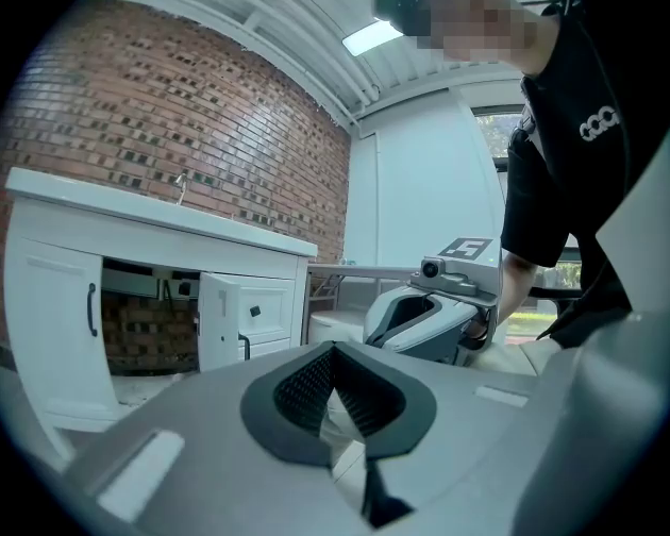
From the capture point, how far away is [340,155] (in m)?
1.611

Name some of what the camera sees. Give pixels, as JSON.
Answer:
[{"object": "open door", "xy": [218, 319]}]

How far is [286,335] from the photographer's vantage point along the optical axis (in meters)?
0.570

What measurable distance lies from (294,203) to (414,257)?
1.037 meters

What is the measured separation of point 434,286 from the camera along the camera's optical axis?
16.1 cm

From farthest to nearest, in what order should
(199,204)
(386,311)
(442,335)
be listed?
(199,204) → (386,311) → (442,335)

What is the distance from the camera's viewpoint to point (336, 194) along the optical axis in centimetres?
156.2

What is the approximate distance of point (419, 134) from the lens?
1.218 metres

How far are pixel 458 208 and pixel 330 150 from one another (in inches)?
53.53

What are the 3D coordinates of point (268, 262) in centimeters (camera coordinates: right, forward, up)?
(-22.2, 51.3, 1.9)

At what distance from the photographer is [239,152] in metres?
0.788

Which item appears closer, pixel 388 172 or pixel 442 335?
pixel 442 335

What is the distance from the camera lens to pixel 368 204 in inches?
60.16

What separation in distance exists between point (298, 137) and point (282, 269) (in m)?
1.270

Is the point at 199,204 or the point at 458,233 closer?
the point at 199,204

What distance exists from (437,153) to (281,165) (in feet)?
4.460

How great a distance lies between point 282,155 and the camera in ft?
3.403

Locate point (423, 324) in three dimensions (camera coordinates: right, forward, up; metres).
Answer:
(0.065, 0.106, -0.042)
